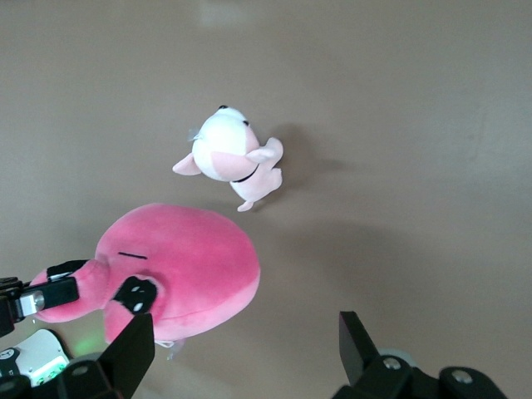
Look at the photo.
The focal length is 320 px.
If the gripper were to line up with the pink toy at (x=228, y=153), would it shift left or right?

left

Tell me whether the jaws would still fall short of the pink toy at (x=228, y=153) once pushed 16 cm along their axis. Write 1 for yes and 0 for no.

1

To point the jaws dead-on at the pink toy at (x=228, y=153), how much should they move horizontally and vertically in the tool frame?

4.4 cm left / 9.3 cm up

